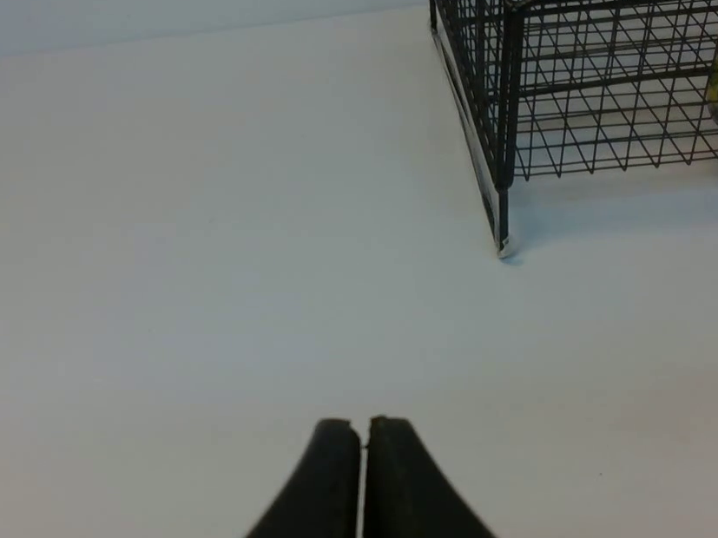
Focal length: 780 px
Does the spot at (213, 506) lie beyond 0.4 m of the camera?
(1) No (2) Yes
(1)

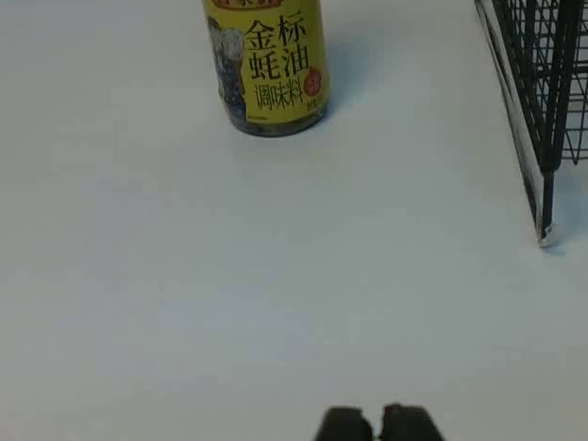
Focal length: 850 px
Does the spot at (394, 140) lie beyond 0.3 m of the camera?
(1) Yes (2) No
(1)

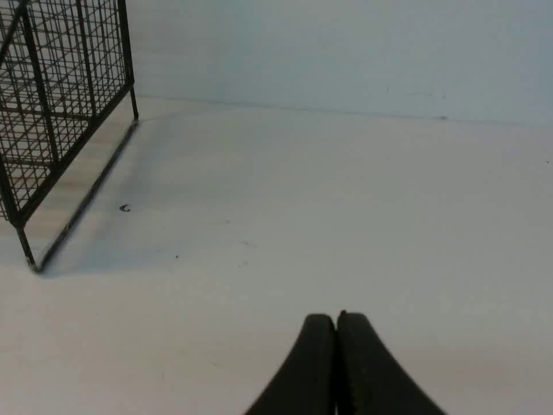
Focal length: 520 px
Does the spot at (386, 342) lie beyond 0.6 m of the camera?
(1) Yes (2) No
(2)

